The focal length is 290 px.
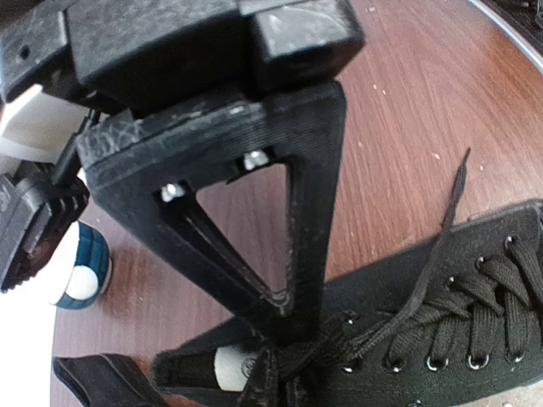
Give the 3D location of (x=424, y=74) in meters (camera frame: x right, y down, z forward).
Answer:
(0.122, -0.115, 0.199)

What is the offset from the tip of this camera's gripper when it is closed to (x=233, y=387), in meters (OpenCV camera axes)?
(-0.028, 0.053, 0.056)

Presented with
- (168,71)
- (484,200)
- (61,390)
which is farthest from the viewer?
(61,390)

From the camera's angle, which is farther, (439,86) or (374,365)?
(439,86)

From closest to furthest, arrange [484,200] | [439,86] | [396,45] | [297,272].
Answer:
[297,272] < [484,200] < [439,86] < [396,45]

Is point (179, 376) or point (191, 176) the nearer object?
point (191, 176)

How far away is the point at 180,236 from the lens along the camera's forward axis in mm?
68

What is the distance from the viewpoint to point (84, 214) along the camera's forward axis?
0.445m

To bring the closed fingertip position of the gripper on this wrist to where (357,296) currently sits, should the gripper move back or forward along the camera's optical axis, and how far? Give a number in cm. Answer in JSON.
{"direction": "forward", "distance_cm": 2.6}

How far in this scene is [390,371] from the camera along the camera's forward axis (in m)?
0.087

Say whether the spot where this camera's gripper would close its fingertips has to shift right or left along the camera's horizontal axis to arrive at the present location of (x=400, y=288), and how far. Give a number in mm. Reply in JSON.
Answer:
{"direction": "right", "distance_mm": 50}

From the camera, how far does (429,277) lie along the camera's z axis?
10.7 cm

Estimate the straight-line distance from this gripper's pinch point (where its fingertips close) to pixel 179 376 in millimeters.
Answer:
72

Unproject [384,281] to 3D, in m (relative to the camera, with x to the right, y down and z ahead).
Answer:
(0.047, 0.031, 0.119)

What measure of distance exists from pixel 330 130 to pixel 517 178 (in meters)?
0.155

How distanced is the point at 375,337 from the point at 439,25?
11.32 inches

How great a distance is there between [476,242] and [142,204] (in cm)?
13.0

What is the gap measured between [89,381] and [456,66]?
0.405 meters

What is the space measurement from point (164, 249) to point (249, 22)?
0.055 metres

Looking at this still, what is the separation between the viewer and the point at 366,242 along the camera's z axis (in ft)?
0.563

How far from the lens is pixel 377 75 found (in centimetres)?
22.3

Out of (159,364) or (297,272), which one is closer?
(297,272)

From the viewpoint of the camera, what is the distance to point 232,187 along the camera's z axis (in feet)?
0.839

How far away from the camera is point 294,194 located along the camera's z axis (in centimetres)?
6.9

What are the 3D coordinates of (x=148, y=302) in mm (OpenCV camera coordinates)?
(-129, 89, 253)

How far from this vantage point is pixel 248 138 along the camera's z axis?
59 mm
